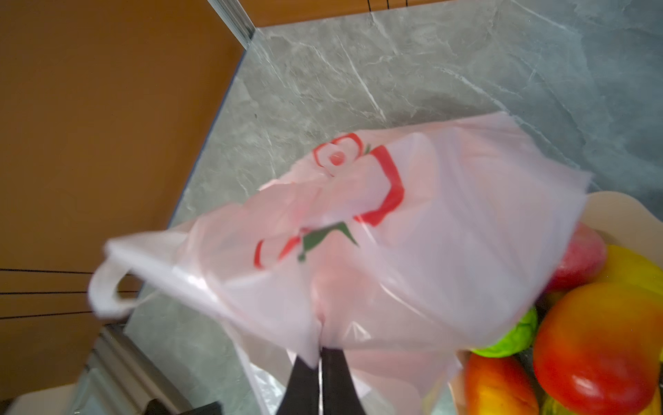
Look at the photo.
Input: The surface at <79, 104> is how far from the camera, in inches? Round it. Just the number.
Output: 16
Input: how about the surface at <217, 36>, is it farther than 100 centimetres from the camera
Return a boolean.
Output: false
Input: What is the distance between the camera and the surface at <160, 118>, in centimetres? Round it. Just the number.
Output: 50
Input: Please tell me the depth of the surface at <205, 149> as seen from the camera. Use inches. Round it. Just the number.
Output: 21
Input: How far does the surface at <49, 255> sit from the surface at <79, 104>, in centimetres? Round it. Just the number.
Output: 25
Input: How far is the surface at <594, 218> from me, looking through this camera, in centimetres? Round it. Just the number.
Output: 20
